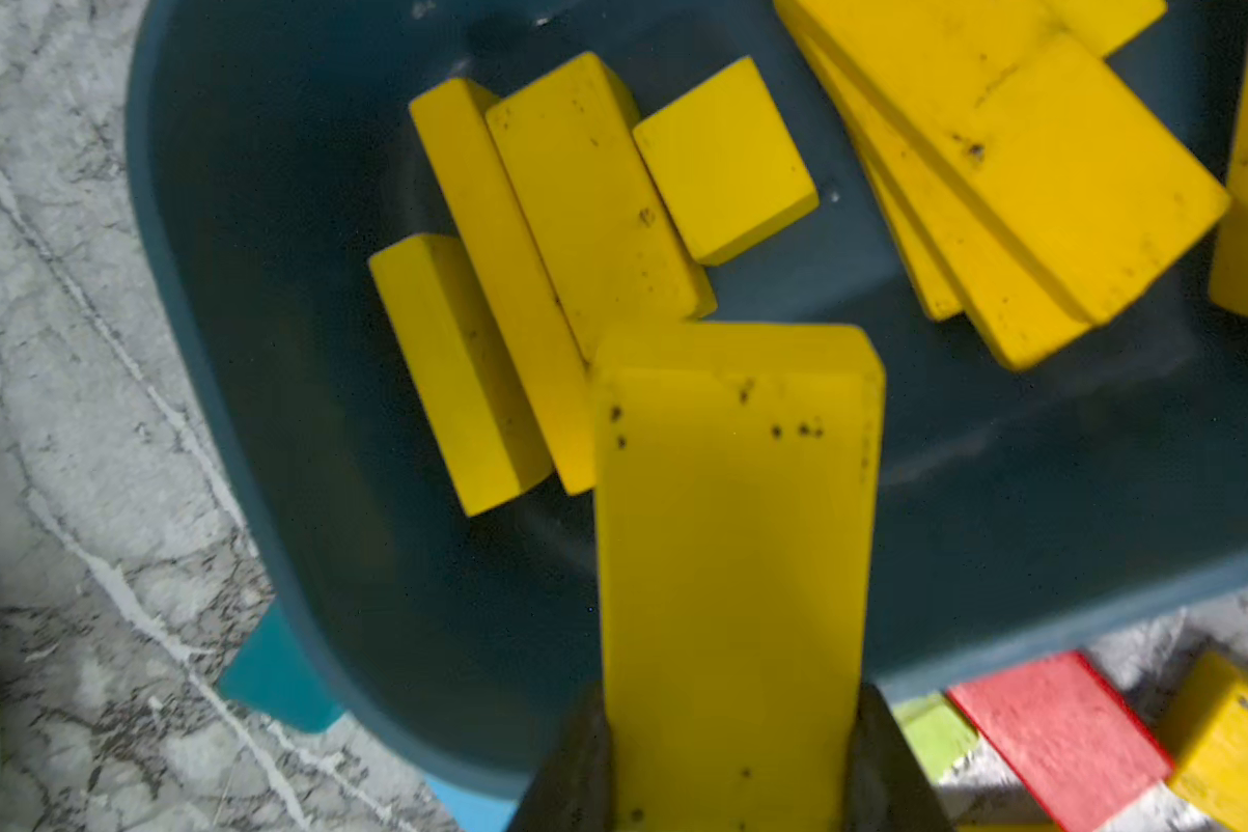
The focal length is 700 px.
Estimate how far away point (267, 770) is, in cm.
19.9
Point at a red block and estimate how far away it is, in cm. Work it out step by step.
Pixel: (1057, 721)
Endpoints: (1014, 771), (1113, 687)
Apparent size = sqrt((1113 - 1014)^2 + (771 - 687)^2) = 130 px
Physical size: about 2.8 cm
Distance from the camera = focal length * physical size / apparent size = 700 * 2.8 / 130 = 15.1 cm
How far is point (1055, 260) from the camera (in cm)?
11.6
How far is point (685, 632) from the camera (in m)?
0.076
